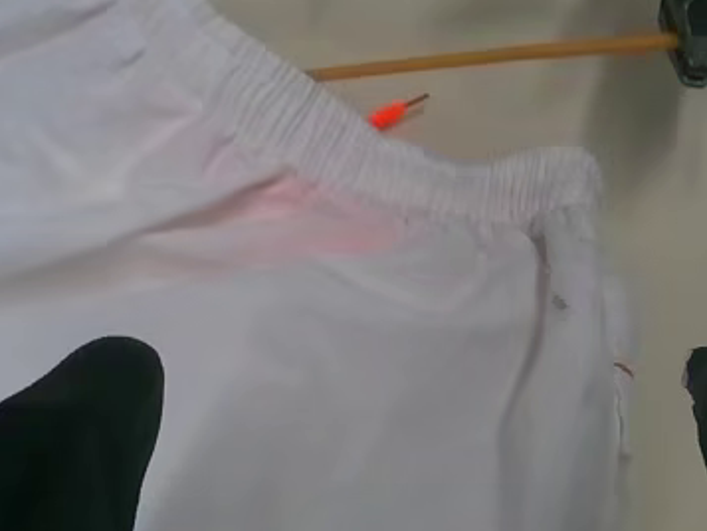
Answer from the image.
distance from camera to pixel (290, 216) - 23 cm
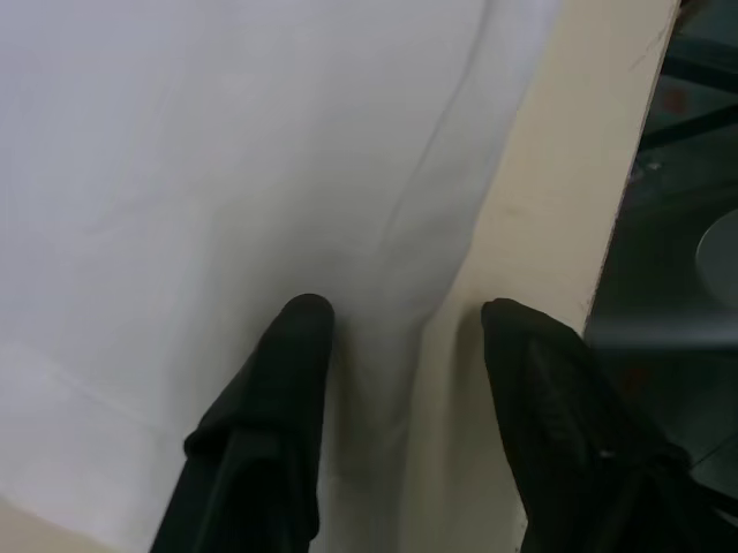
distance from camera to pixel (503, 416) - 8 cm
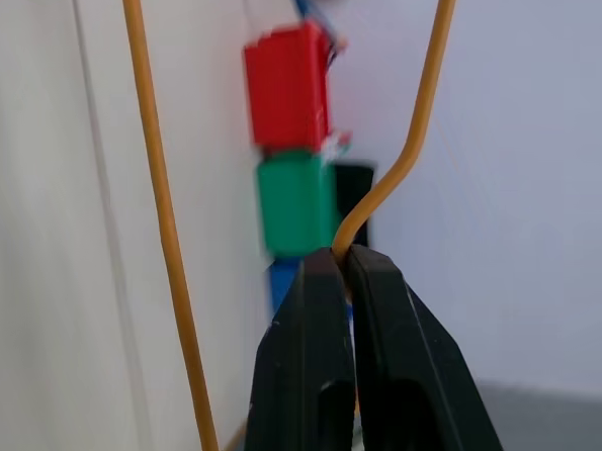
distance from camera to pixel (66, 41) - 21 cm
